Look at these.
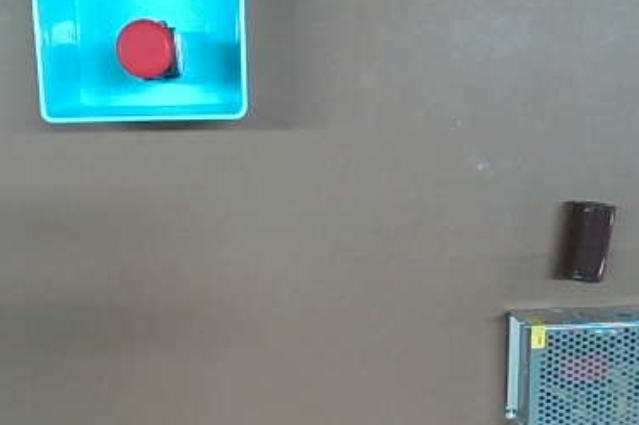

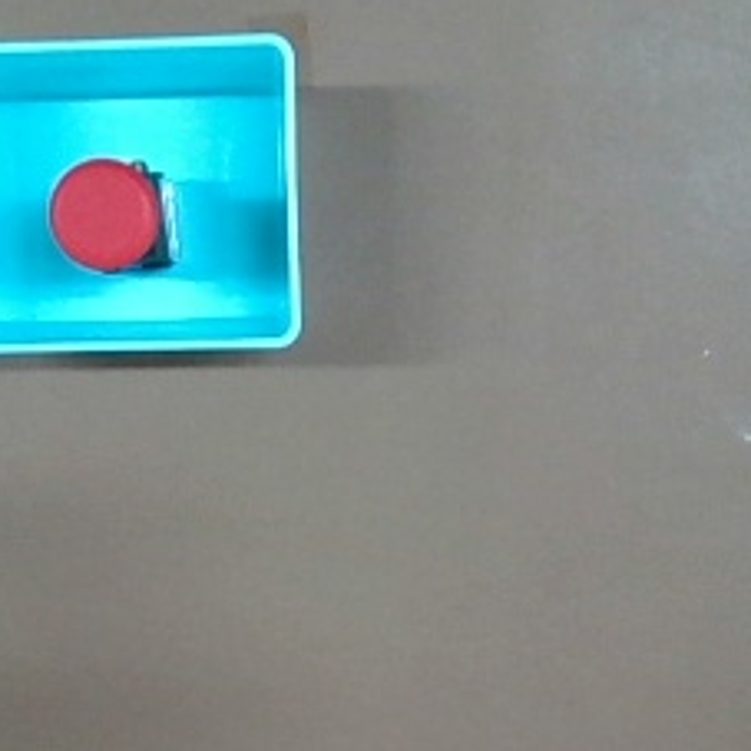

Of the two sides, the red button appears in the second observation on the left.
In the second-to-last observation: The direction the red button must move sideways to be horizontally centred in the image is right.
